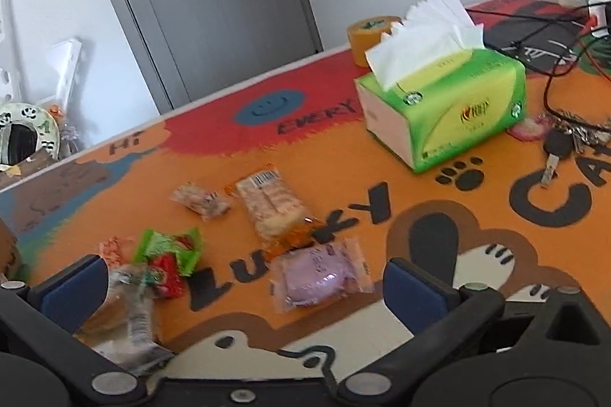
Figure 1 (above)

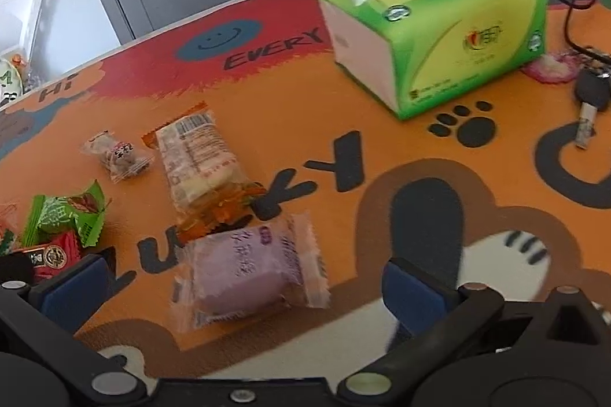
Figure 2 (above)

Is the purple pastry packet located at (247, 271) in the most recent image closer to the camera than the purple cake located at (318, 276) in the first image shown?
yes
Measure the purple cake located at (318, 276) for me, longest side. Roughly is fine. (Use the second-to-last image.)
around 60 mm
